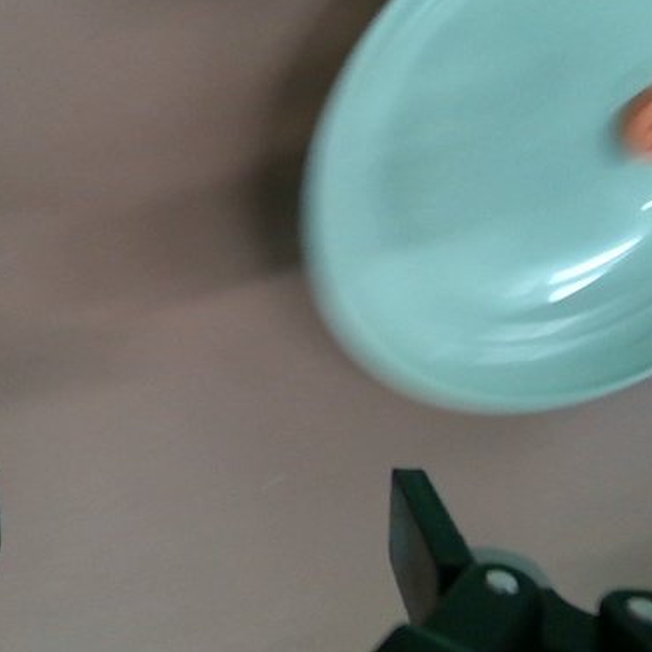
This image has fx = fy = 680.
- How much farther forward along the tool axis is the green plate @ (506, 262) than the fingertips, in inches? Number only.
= 4.0
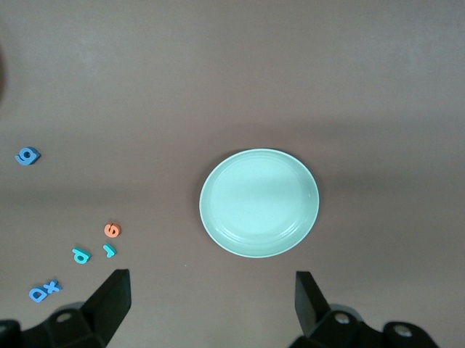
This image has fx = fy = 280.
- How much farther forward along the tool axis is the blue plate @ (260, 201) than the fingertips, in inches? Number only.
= 12.6
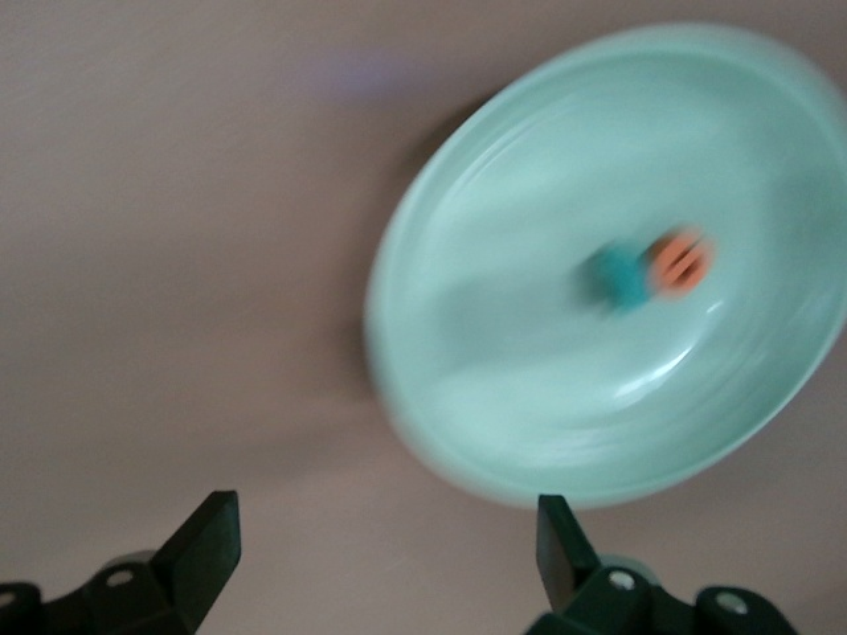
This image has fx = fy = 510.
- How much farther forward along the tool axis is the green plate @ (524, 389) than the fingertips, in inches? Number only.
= 3.1
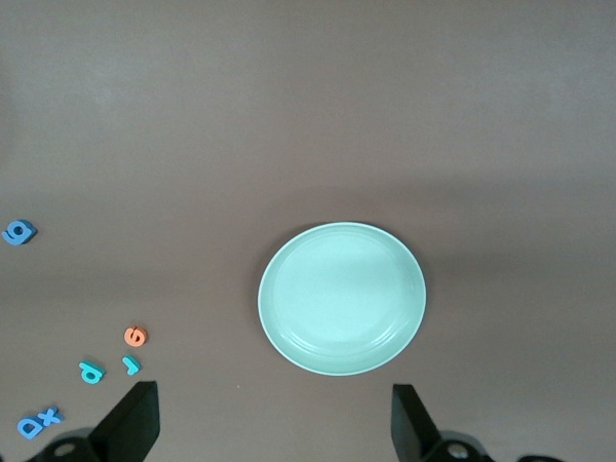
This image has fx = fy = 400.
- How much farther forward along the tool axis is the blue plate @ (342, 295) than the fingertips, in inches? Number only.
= 12.7
